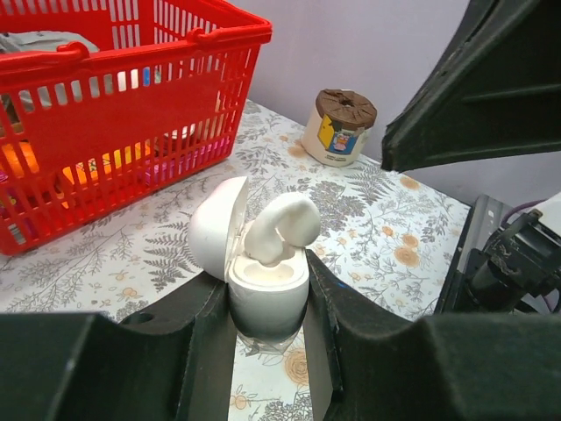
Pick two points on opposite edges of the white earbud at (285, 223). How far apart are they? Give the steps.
Actual size: about 2.7 cm
Opposite edges: (245, 245), (317, 208)
Apparent size = sqrt((317 - 245)^2 + (245 - 208)^2) = 81 px
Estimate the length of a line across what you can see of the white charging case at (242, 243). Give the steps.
Actual size: about 4.8 cm
Opposite edges: (212, 193), (296, 331)
Apparent size = sqrt((296 - 212)^2 + (331 - 193)^2) = 162 px
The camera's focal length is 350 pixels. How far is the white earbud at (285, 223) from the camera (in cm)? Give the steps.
Distance from the camera = focal length * actual size / apparent size = 350 * 2.7 / 81 = 11.7 cm
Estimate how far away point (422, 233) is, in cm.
59.0
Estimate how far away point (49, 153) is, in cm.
36.1
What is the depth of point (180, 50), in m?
0.395
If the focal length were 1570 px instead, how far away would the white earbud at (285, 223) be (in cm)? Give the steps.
Distance from the camera = focal length * actual size / apparent size = 1570 * 2.7 / 81 = 52.3 cm
